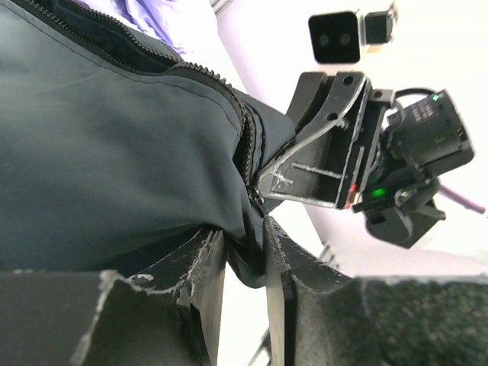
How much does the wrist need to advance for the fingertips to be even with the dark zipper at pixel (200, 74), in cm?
6.0

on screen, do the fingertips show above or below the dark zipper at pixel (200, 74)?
below

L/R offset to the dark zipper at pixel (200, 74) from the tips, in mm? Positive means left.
+23

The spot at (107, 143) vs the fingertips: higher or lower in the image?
higher

